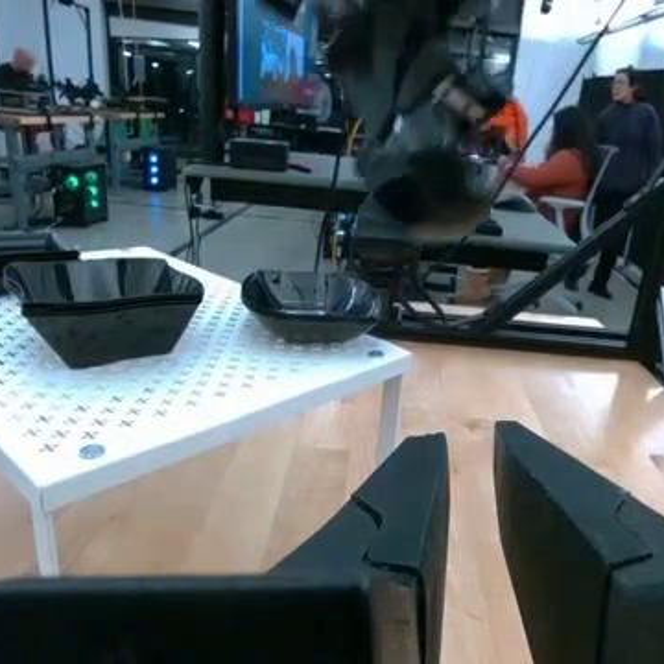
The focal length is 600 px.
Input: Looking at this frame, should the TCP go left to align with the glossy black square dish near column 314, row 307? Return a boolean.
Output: true
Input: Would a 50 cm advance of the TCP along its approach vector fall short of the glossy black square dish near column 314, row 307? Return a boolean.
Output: false
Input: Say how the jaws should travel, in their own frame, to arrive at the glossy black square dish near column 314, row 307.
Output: left: 6.6 cm, down: 4.8 cm, forward: 24.1 cm
